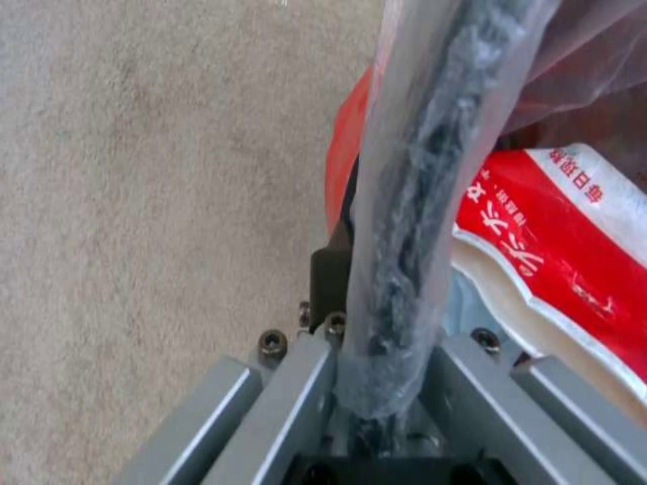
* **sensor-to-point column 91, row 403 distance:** 35.4cm
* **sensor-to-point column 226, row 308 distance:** 37.2cm
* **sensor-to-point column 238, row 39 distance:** 38.4cm
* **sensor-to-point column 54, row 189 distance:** 36.0cm
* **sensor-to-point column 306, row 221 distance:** 38.5cm
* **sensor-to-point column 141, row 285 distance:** 36.4cm
